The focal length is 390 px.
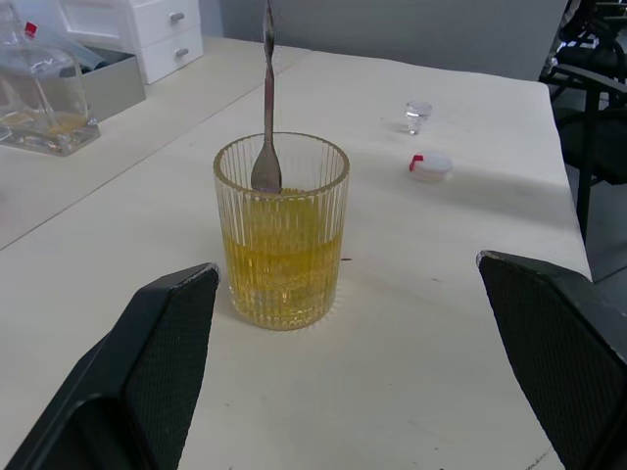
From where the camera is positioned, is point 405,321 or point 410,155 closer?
point 405,321

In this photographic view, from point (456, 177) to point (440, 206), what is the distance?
0.054m

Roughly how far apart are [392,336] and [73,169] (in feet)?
1.080

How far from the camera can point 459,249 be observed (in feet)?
0.956

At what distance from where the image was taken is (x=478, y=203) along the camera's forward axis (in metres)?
0.340

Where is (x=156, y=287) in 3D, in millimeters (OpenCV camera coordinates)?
(-31, 10, 76)

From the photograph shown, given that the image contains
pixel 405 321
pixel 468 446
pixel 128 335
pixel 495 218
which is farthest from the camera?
pixel 495 218

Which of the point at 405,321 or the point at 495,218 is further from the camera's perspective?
the point at 495,218

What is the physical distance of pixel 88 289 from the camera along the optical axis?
24.8 cm

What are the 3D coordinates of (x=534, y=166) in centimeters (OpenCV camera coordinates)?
(22.6, -6.9, 39.3)

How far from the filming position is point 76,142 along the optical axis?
382 millimetres

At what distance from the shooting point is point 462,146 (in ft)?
1.385

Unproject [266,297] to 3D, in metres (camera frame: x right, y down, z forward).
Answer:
(-0.025, 0.034, 0.213)

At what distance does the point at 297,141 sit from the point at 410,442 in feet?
0.541

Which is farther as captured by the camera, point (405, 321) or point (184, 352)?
point (405, 321)

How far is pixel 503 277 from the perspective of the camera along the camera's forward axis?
0.294 feet

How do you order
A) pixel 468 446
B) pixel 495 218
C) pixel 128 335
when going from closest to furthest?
pixel 128 335 < pixel 468 446 < pixel 495 218

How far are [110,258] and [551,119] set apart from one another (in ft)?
1.710

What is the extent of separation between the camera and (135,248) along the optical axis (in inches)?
11.03

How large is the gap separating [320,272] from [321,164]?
0.061 metres

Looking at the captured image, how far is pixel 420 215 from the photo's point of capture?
0.323 meters

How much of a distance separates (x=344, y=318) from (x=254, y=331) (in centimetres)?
5.6

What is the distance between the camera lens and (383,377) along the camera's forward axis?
209 millimetres
